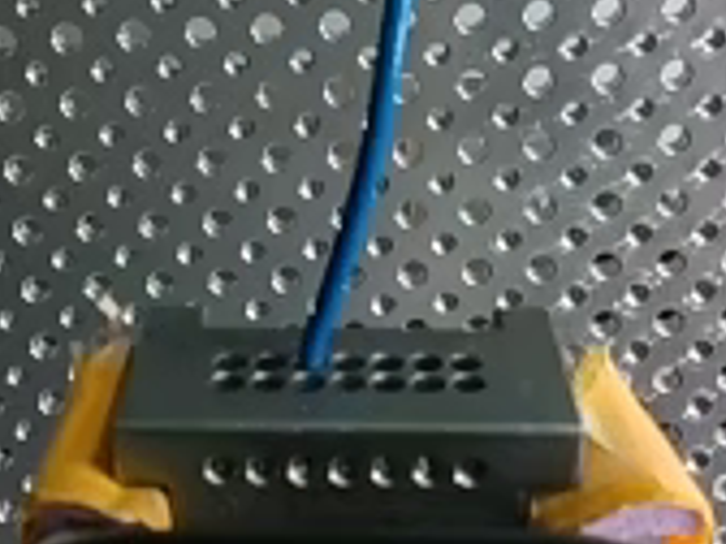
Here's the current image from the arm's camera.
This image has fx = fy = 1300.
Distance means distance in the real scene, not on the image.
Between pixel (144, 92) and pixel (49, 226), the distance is 5.4 cm.
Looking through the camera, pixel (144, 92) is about 38.7 cm away.
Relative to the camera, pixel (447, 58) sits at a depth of 38.3 cm.
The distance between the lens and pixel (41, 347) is 42.2 cm.
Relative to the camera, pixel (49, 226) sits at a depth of 40.3 cm.
